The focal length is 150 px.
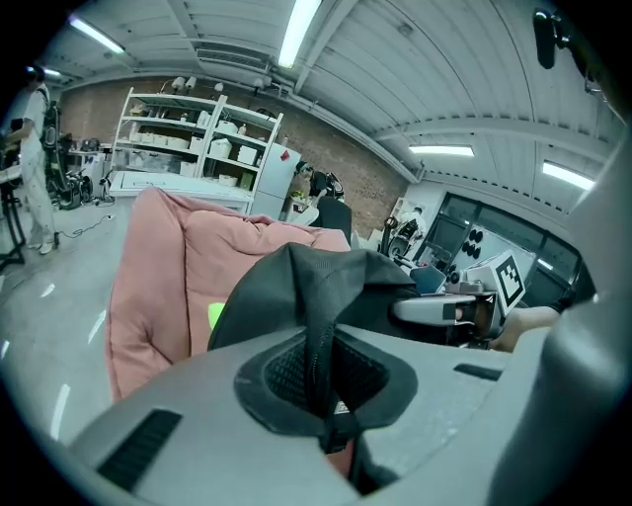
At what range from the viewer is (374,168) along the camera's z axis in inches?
140.39

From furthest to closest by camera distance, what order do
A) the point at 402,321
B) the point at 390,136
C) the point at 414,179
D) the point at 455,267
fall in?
the point at 414,179
the point at 455,267
the point at 390,136
the point at 402,321

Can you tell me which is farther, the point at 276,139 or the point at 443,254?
the point at 443,254

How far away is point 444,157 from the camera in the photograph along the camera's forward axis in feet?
7.780

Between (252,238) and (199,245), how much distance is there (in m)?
0.133

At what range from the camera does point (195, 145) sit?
173.3cm

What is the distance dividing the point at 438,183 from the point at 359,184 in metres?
2.305

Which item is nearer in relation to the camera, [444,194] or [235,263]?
[235,263]

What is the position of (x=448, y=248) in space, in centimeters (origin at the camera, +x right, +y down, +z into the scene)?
(335.2, -11.3, 311.1)

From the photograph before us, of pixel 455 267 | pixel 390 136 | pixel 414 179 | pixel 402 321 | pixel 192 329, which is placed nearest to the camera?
pixel 402 321

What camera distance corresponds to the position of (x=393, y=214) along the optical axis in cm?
429.5

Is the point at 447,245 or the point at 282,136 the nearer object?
the point at 282,136

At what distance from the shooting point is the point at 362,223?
423.3 cm

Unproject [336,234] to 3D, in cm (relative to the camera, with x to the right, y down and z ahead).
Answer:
(7.1, -7.1, 57.0)

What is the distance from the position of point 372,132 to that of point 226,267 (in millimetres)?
4157

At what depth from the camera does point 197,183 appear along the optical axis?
0.820 m

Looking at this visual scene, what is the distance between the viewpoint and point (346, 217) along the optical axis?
0.958 meters

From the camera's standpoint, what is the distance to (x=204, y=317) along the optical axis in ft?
1.015

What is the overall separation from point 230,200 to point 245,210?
0.156 meters

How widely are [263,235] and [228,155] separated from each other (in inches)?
114.30

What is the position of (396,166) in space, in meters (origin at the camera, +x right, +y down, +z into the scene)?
(2.076, -2.291, 3.366)

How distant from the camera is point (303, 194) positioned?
326.5 cm

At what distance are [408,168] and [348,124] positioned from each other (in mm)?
2304
